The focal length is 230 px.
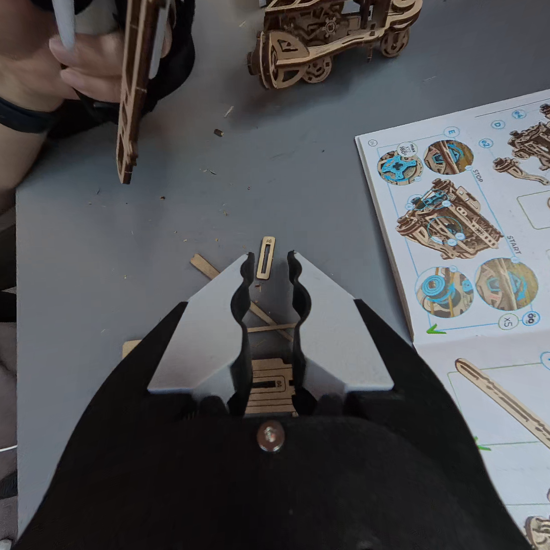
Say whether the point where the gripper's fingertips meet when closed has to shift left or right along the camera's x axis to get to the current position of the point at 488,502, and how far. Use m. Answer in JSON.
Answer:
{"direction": "right", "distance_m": 0.042}

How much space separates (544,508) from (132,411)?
0.603 feet

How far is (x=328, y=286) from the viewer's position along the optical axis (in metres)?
0.102

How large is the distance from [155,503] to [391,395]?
2.25 inches

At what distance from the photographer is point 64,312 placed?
7.25 inches

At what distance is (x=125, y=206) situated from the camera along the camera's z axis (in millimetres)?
200

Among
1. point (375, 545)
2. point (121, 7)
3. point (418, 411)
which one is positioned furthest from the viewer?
point (121, 7)

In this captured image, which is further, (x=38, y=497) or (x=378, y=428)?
(x=38, y=497)

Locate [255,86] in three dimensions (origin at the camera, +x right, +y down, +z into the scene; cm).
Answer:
(-1.8, -17.0, 20.7)

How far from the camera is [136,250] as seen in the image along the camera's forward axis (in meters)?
0.187

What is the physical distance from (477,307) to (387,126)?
14.2 centimetres

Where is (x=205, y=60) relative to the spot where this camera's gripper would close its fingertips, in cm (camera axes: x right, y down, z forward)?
(-6.6, -19.7, 7.3)

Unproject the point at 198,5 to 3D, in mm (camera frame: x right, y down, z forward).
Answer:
(-82, -289, 247)

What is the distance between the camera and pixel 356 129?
0.179 m

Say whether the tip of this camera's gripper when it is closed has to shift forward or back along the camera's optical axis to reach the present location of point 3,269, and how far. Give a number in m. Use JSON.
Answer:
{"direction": "forward", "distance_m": 0.193}

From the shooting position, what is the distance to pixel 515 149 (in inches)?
5.92

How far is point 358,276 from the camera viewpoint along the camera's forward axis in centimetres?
15.3

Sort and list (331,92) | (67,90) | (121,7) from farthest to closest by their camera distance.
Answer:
(331,92), (67,90), (121,7)

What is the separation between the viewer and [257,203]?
0.179m

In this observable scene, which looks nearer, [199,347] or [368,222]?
[199,347]

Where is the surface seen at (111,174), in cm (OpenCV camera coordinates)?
(-15.0, -9.2, 21.1)

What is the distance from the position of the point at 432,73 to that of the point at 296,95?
0.105 metres

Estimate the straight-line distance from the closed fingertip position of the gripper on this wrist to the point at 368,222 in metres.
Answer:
0.071

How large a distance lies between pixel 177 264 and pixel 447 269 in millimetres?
182

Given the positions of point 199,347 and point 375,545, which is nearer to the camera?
point 375,545

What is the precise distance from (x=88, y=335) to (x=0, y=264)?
0.329m

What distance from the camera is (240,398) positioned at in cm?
14.2
